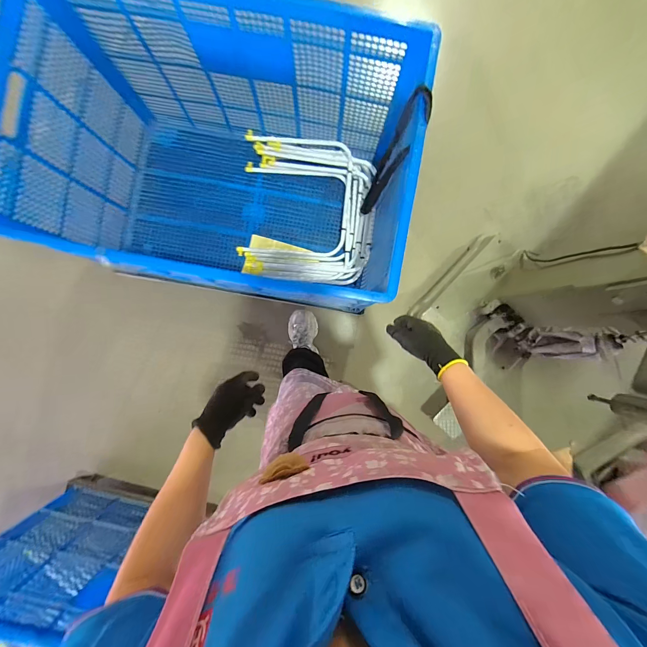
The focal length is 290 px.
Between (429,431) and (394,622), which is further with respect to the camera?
(429,431)

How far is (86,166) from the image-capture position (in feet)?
3.243

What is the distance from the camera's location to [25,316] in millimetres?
1488

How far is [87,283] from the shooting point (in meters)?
1.494

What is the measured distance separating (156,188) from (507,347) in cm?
164.8

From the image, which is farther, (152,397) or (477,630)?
(152,397)

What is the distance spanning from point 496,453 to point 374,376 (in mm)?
1077

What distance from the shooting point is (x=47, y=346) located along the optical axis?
4.977 ft

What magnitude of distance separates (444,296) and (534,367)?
639mm

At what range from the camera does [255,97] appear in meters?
1.019

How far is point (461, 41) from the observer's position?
170.9cm

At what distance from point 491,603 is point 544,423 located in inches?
71.11

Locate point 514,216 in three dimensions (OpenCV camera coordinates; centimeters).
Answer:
(92.3, -51.6, 140.7)

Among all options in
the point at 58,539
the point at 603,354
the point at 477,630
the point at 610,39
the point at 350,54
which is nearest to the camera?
the point at 477,630

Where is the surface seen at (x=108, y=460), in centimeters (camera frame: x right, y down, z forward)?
(-97.4, 62.0, 131.8)

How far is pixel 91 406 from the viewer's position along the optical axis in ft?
4.783

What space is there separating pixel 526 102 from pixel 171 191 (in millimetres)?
2029

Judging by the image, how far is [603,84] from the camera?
1536mm

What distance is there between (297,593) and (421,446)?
1.112ft

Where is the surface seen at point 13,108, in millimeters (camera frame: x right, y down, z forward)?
(-786, -547, 740)

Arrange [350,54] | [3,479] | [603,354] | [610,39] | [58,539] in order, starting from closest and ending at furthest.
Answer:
[350,54] < [603,354] < [58,539] < [3,479] < [610,39]

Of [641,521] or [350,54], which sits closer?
[350,54]

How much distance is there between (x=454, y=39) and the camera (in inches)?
67.88
